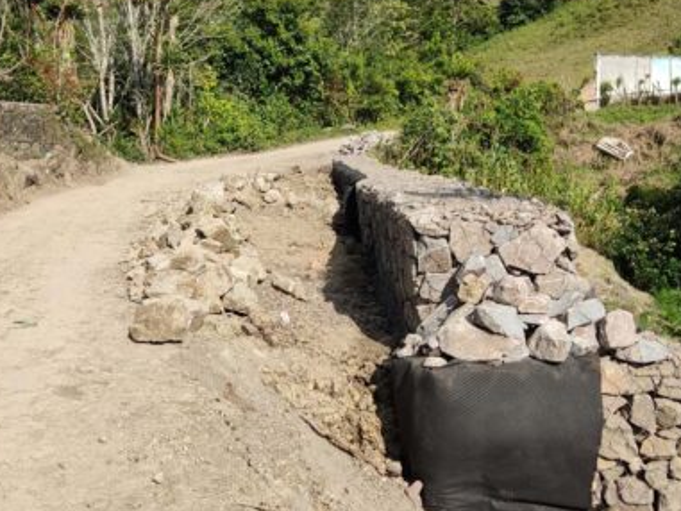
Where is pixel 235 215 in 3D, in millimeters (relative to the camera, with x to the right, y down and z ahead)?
(-1316, -500, 10095)

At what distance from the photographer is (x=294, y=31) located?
20.7 meters

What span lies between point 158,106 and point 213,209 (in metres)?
7.52

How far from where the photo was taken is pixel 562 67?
31.5m

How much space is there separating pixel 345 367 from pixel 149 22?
38.7ft

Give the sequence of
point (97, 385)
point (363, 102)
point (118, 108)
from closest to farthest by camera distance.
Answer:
1. point (97, 385)
2. point (118, 108)
3. point (363, 102)

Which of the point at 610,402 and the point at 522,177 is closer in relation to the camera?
the point at 610,402

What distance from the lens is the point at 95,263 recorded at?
26.2 feet

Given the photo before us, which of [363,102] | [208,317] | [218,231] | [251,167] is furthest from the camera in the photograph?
[363,102]

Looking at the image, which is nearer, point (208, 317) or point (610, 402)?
point (610, 402)

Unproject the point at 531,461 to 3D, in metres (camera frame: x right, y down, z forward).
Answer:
(1.16, 1.26, 5.03)

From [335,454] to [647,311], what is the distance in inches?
300

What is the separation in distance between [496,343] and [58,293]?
3850 mm

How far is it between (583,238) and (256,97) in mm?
9555

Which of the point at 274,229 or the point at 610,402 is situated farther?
the point at 274,229

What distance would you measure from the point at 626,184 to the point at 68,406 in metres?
15.1

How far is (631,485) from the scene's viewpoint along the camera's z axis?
17.7ft

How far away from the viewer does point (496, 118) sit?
52.1 ft

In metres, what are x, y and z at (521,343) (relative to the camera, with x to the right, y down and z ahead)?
(1.13, 0.56, 5.23)

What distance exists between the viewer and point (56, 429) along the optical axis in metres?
4.42

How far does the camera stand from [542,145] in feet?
53.2

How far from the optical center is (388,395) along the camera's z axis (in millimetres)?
6198

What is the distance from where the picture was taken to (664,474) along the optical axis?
5.45 meters
